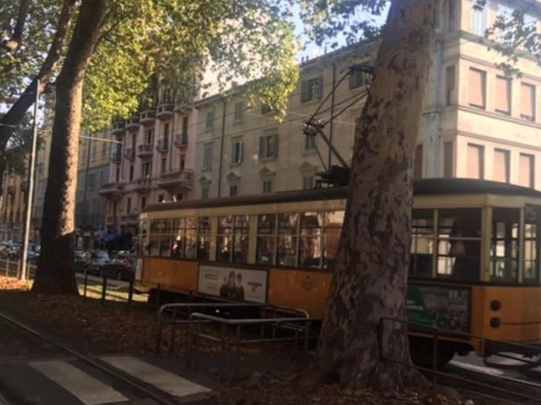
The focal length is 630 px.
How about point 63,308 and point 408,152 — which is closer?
point 408,152

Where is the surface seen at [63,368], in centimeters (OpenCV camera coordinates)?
(-276, 222, 842)

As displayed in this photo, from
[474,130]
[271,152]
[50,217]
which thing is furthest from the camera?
[271,152]

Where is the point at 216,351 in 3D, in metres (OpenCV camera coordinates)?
(-0.88, 2.45, 10.38)

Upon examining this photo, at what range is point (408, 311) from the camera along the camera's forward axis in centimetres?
1047

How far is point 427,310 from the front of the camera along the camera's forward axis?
33.7 ft

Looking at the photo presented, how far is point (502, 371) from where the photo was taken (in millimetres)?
11172

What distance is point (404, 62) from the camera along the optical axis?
25.1 feet

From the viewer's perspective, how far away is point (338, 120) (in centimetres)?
3542

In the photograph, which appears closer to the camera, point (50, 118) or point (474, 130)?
point (474, 130)

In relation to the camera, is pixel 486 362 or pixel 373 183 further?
pixel 486 362

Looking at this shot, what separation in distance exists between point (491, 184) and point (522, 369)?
3.12 metres

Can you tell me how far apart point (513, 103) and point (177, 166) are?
27.8 metres

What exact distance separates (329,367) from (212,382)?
1.56m

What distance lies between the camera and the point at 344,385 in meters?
7.27

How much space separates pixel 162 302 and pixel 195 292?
228 cm

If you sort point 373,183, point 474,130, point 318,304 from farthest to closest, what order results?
point 474,130 → point 318,304 → point 373,183

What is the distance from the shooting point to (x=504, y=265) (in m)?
9.98

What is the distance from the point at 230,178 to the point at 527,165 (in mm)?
19580

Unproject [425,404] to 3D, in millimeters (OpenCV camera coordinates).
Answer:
(1687, 2204, 6937)

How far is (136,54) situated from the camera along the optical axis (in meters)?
26.5

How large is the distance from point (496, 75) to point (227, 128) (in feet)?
65.0

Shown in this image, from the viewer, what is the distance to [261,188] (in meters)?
40.8
